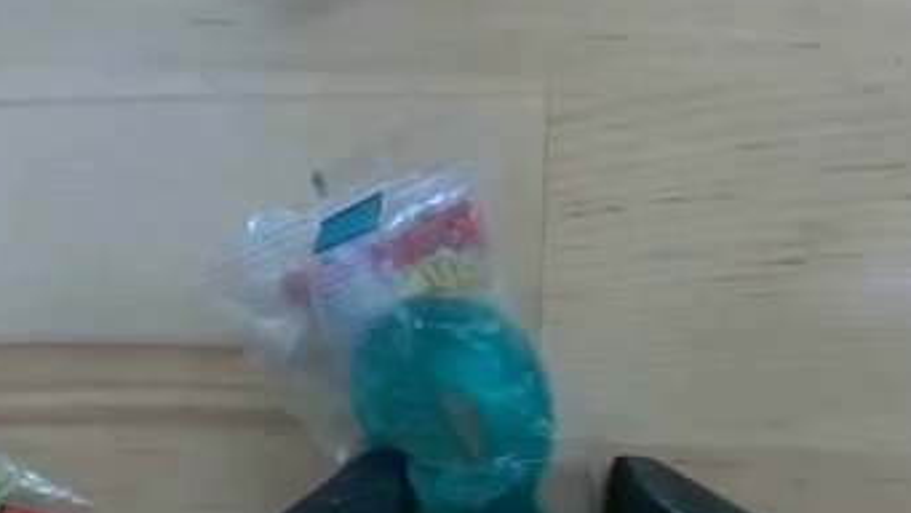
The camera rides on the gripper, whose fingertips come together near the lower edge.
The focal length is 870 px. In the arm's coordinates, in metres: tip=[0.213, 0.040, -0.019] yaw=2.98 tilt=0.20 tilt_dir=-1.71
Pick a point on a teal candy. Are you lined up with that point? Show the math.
Teal candy: pixel (450, 383)
Where the gripper would land: (522, 498)
Offset right in the image ≈ -0.009 m
Offset up in the image ≈ 0.016 m
Image right, in the arm's axes = (cos(yaw), sin(yaw)) = (cos(2.98), sin(2.98)) = (-0.987, 0.161)
Image up, in the arm's axes = (-sin(yaw), cos(yaw)) = (-0.161, -0.987)
Move = offset right × image right + offset up × image up = -0.009 × (-0.987, 0.161) + 0.016 × (-0.161, -0.987) = (0.006, -0.017) m
New position = tip + move = (0.213, 0.040) + (0.006, -0.017) = (0.219, 0.023) m
Length of the move = √(0.006² + (-0.017)²) = 0.018 m
Lined up (within 0.02 m)? 0.018 < 0.02, so yes
